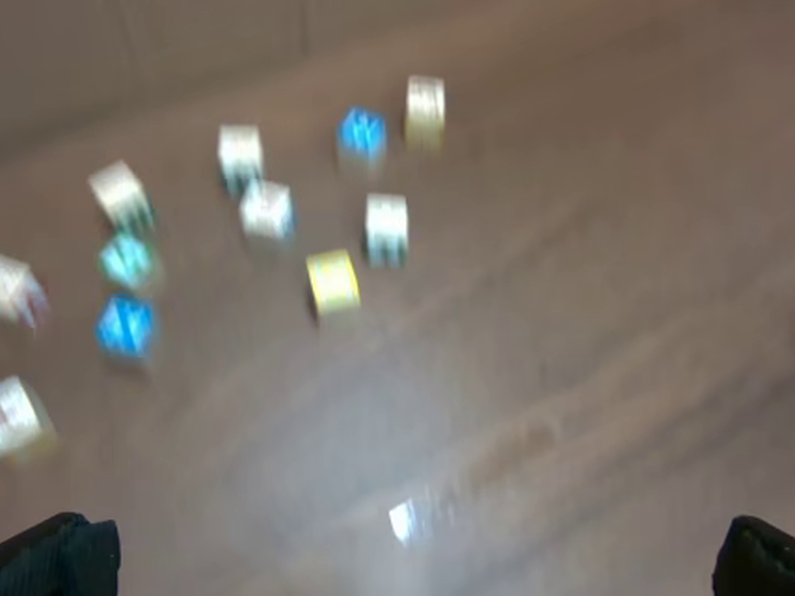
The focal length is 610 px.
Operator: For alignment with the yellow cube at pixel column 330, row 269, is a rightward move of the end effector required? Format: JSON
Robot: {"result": false}
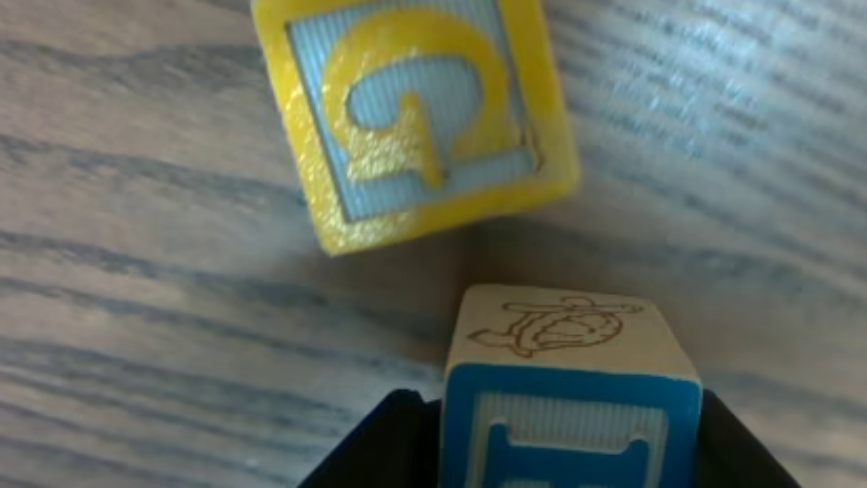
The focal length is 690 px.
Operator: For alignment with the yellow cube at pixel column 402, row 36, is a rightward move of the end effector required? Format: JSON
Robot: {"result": false}
